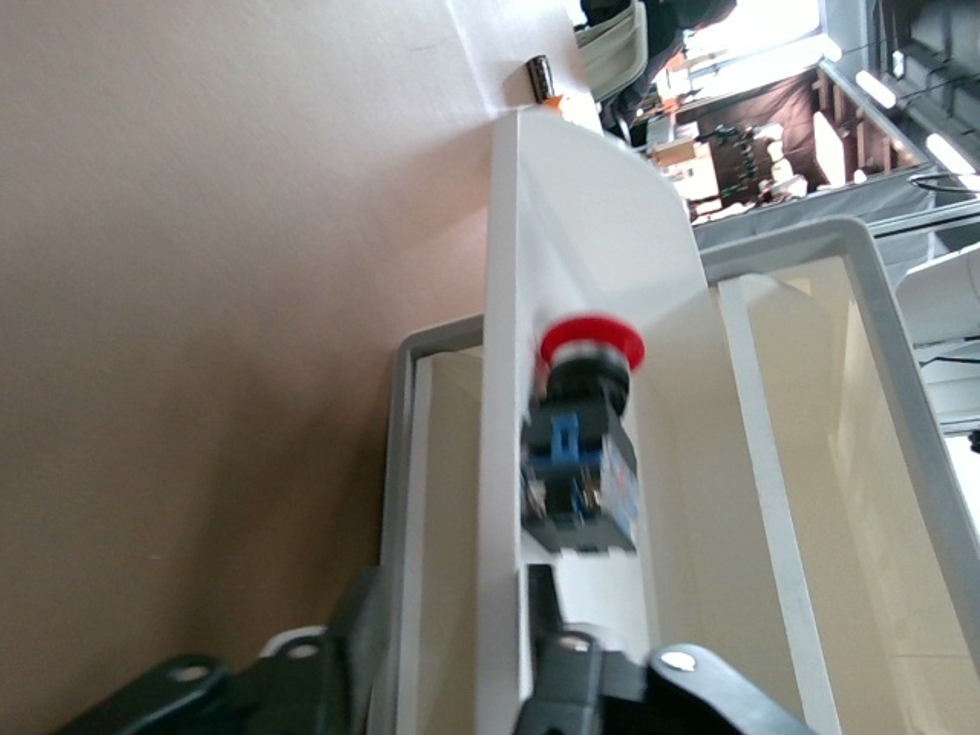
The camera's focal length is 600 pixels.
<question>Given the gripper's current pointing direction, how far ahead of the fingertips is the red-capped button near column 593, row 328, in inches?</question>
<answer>2.4</answer>
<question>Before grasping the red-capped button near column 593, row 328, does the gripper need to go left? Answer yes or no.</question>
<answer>No.</answer>
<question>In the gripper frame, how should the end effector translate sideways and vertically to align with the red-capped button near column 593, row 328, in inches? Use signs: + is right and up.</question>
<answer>(1.8, 2.9)</answer>
